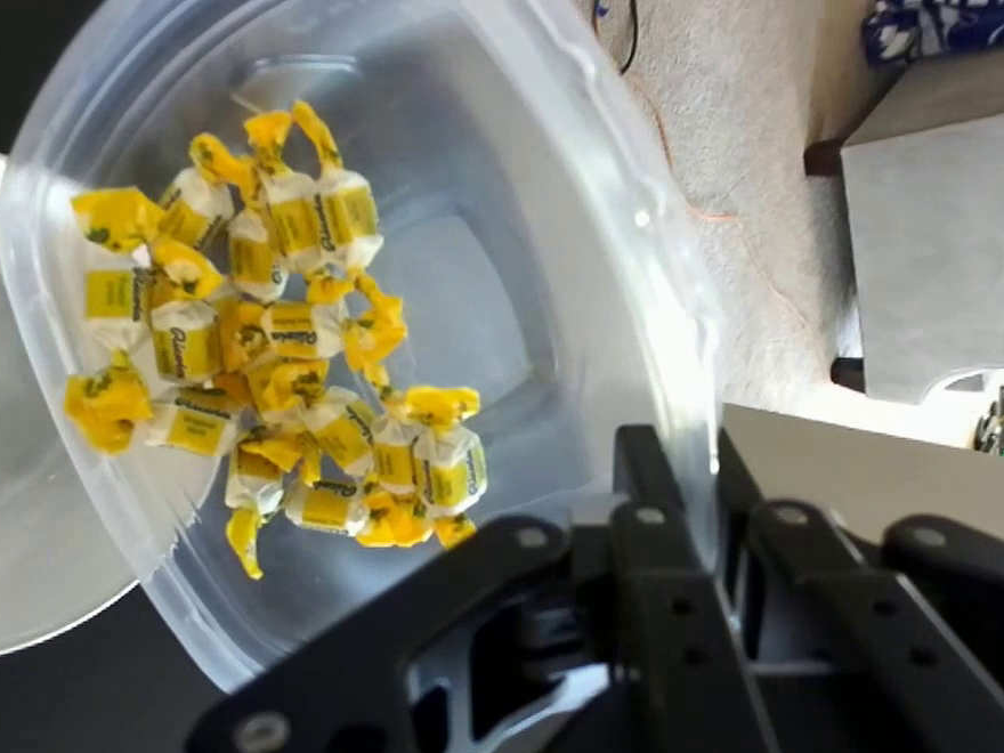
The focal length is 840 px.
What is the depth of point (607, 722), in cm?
8.8
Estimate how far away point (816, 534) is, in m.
0.123
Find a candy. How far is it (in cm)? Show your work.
Position in the image: (325, 509)
Opposite edges: (286, 497), (368, 513)
Size in pixels = √((368 − 286)² + (513 − 497)²) = 84 px
True size ≈ 2.2 cm
Distance = focal length × true size ÷ size in pixels = 840 × 2.2 ÷ 84 = 22.0 cm
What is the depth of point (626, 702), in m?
0.090
